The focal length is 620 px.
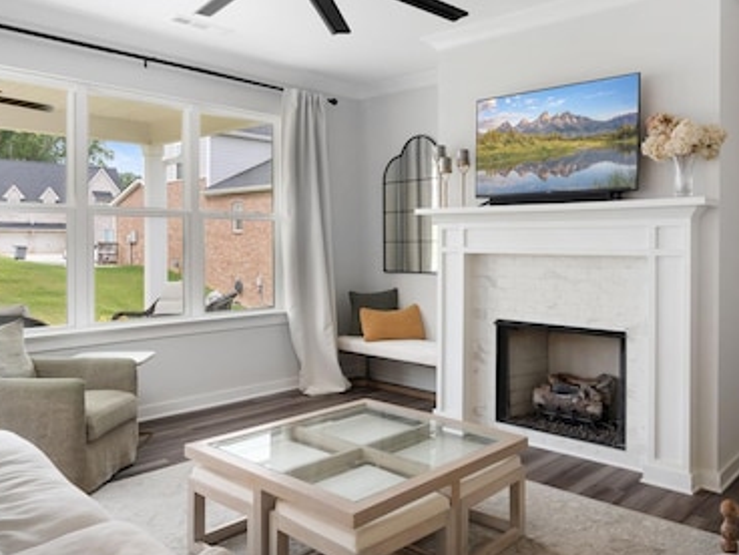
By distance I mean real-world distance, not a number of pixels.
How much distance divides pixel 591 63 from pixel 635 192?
2.67 ft

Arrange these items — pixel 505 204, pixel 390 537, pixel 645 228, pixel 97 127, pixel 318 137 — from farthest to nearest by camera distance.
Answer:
1. pixel 318 137
2. pixel 97 127
3. pixel 505 204
4. pixel 645 228
5. pixel 390 537

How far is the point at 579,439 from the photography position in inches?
141

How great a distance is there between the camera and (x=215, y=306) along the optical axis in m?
5.12

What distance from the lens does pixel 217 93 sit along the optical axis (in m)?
4.92

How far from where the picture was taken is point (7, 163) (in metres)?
4.18

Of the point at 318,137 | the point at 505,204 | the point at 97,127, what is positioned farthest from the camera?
the point at 318,137

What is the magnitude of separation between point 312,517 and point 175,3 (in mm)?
3106

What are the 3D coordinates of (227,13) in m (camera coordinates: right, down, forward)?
(-0.87, -1.66, 3.91)

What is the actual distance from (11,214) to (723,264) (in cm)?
424

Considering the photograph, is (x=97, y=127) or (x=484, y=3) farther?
(x=97, y=127)

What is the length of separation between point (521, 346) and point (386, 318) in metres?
1.47

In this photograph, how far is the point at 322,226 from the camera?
5321mm

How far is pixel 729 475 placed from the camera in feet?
10.1

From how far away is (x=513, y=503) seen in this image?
8.57ft

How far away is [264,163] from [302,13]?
5.70ft

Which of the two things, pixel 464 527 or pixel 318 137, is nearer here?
pixel 464 527

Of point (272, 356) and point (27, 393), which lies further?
point (272, 356)

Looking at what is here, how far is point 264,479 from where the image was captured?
227 centimetres

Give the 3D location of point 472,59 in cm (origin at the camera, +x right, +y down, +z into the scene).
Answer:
(70, -147, 402)

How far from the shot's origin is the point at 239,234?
521cm

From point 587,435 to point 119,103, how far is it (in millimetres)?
3872

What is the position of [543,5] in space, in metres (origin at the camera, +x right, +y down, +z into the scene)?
(1.04, -1.63, 3.49)
